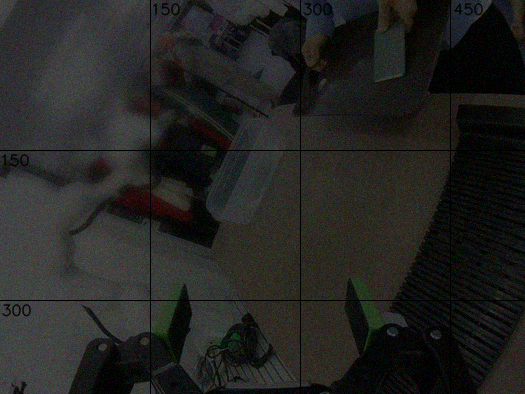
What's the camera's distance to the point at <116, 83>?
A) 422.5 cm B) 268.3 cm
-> A) 422.5 cm
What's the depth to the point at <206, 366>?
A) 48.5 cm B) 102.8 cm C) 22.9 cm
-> B) 102.8 cm
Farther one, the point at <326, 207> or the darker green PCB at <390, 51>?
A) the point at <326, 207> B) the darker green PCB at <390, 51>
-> A) the point at <326, 207>
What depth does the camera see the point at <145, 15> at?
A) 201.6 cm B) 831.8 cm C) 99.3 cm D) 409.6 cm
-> D) 409.6 cm
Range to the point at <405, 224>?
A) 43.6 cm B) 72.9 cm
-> A) 43.6 cm
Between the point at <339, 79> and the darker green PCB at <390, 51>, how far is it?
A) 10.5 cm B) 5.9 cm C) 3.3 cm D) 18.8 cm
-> D) 18.8 cm
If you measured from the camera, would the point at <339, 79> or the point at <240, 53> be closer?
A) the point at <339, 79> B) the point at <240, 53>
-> A) the point at <339, 79>
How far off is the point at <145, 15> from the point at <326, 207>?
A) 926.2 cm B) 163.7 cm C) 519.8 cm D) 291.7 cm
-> C) 519.8 cm
